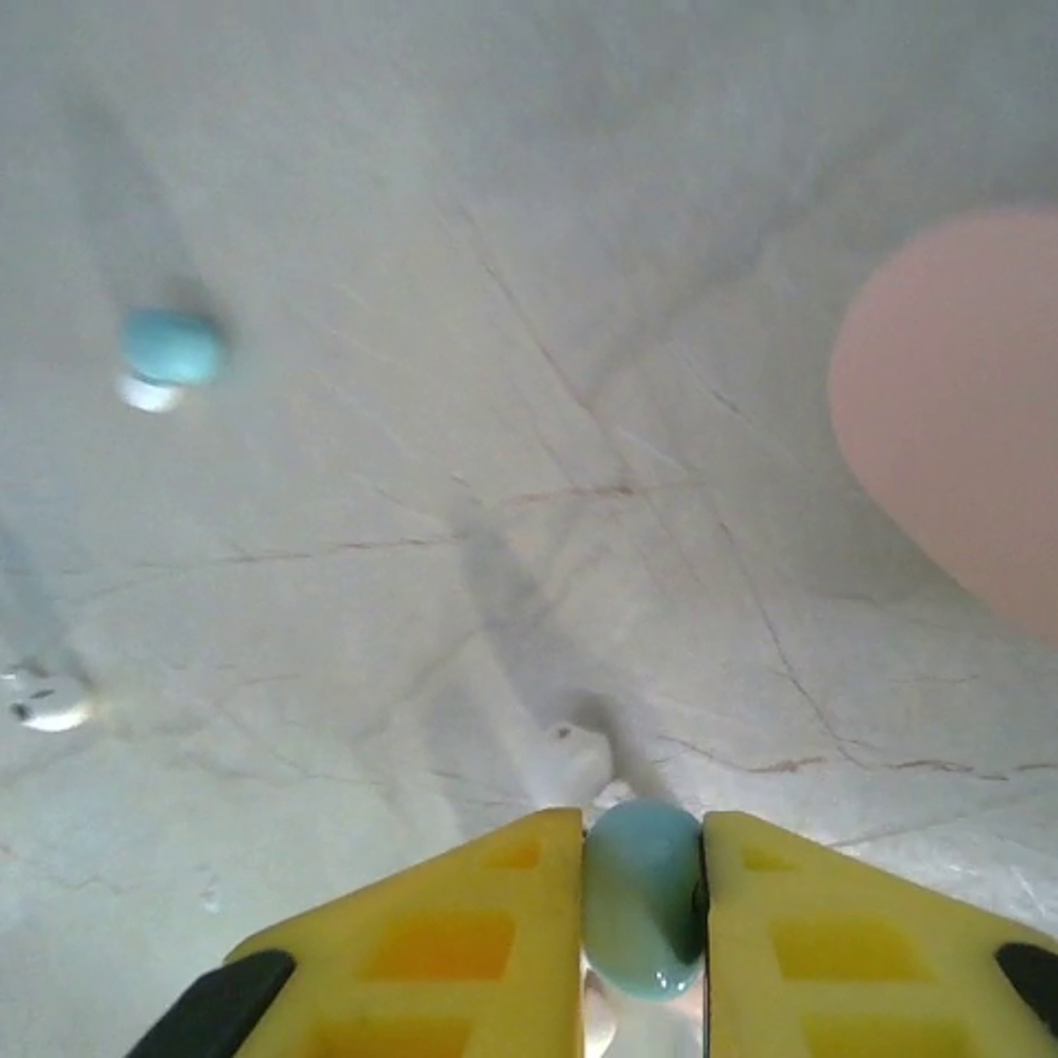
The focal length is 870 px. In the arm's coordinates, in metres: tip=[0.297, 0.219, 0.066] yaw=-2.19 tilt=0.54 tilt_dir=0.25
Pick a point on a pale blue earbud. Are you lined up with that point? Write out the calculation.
Pale blue earbud: pixel (644, 915)
Spot straight below the gripper: (642, 858)
Error right in the image ~ 0.003 m
Error up in the image ~ -0.001 m
Image right, in the arm's axes = (cos(yaw), sin(yaw)) = (cos(-2.19), sin(-2.19)) = (-0.580, -0.814)
Image up, in the arm's axes = (-sin(yaw), cos(yaw)) = (0.814, -0.580)
Move = error right * image right + error up * image up = 0.003 * (-0.580, -0.814) + (-0.001) * (0.814, -0.580) = (-0.003, -0.002) m
Goal = tip + move = (0.297, 0.219) + (-0.003, -0.002) = (0.294, 0.217) m
Distance to move = sqrt((-0.003)**2 + (-0.002)**2) = 0.004 m
Lined up (within 0.02 m)? 0.004 < 0.02, so yes
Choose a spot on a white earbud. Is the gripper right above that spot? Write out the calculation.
White earbud: pixel (45, 699)
Spot straight below the gripper: (642, 858)
Error right in the image ~ -0.186 m
Error up in the image ~ -0.021 m (measured in the arm's xy plane; from this camera angle, the point appears above the landing spot)
Image right, in the arm's axes = (cos(yaw), sin(yaw)) = (cos(-2.19), sin(-2.19)) = (-0.580, -0.814)
Image up, in the arm's axes = (-sin(yaw), cos(yaw)) = (0.814, -0.580)
Move = error right * image right + error up * image up = -0.186 * (-0.580, -0.814) + (-0.021) * (0.814, -0.580) = (0.091, 0.164) m
Goal = tip + move = (0.297, 0.219) + (0.091, 0.164) = (0.388, 0.383) m
Distance to move = sqrt(0.091**2 + 0.164**2) = 0.188 m
Lined up (within 0.02 m)? 0.188 >= 0.02, so no
